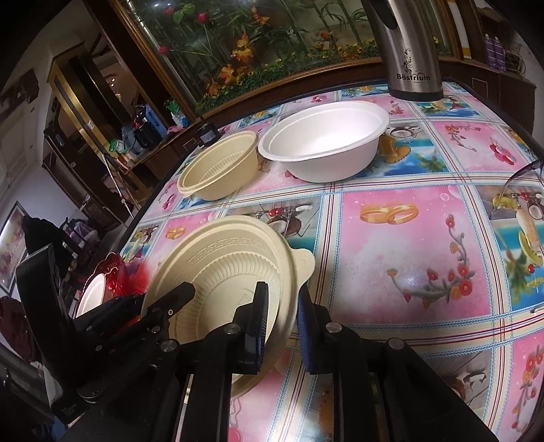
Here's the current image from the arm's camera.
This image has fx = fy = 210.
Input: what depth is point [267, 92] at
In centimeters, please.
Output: 103.2
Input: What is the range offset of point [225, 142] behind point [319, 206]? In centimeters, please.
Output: 13.6
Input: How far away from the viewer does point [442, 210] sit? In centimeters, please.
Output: 14.2
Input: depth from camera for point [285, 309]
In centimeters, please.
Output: 10.4
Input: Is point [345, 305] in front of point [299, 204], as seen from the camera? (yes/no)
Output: Yes.
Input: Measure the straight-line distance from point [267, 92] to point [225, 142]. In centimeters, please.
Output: 96.2
